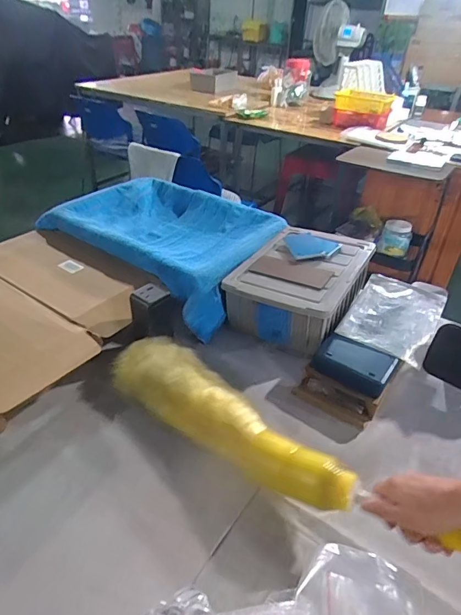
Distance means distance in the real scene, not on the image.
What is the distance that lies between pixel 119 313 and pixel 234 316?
21.7cm

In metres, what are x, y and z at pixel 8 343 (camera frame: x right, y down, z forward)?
(-0.357, 0.058, 0.673)

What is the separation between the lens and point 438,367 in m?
0.682

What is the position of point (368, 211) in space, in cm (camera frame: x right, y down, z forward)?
(63.9, -44.3, 193.4)

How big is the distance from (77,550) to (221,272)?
497 mm

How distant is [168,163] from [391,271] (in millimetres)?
1075

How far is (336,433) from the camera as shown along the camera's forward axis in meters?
0.643

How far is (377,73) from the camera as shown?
228.5 cm

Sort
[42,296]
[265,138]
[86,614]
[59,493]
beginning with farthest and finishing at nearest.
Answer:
1. [265,138]
2. [42,296]
3. [59,493]
4. [86,614]

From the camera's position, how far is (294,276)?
30.68 inches

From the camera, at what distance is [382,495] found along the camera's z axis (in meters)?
0.451

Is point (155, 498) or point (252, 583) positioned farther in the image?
point (155, 498)

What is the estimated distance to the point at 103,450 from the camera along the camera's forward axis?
0.596 meters

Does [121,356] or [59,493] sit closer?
[59,493]

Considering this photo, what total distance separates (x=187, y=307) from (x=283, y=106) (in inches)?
80.94

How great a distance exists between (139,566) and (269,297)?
435mm

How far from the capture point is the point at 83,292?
781mm

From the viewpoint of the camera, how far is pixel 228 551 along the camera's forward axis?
1.649 feet

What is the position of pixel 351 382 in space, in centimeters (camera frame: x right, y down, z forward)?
(19.5, 12.0, 67.2)

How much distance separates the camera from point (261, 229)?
95.7 cm

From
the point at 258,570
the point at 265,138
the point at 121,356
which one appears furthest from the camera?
the point at 265,138

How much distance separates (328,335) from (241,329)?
175 millimetres
